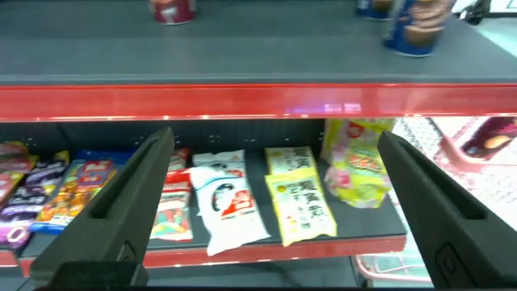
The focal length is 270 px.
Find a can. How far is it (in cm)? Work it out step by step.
Location: (418, 16)
Edge pixels: (390, 16), (441, 31)
Apparent size = √((441 - 390)² + (31 - 16)²) = 53 px
Real size ≈ 5.7 cm
Depth = focal length × real size / apparent size = 270 × 5.7 / 53 = 29.0 cm
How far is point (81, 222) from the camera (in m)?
0.076
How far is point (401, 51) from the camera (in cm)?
31.3
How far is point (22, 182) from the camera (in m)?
0.608
